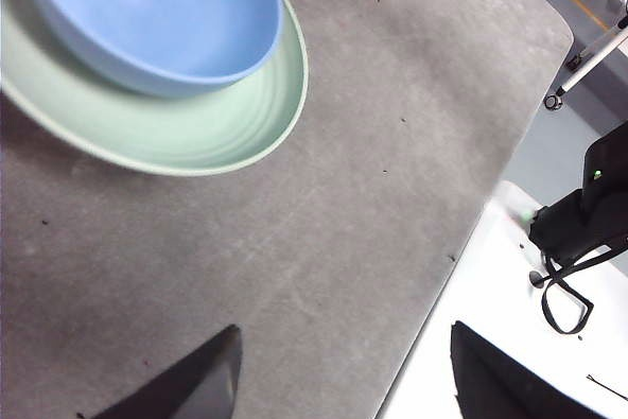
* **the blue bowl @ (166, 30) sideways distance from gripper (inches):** left 5.2
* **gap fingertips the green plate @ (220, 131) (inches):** 11.0
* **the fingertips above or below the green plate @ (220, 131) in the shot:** below
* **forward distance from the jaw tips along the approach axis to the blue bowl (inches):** 10.6
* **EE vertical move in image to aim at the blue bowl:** up
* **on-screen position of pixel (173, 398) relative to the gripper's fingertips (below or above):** below
